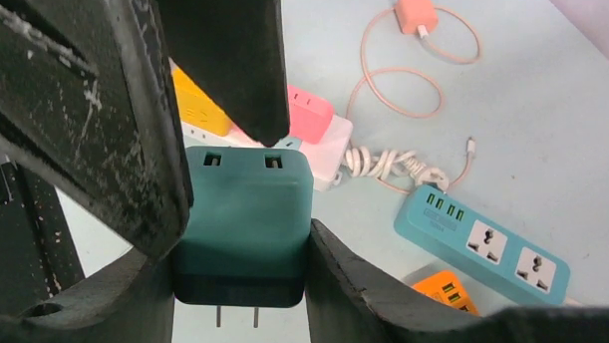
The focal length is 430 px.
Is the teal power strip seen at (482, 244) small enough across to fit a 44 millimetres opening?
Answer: No
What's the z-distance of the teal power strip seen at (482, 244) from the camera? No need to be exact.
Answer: 404 millimetres
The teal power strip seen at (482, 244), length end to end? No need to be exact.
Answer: 164 millimetres
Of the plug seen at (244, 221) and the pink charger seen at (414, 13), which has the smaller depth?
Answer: The plug
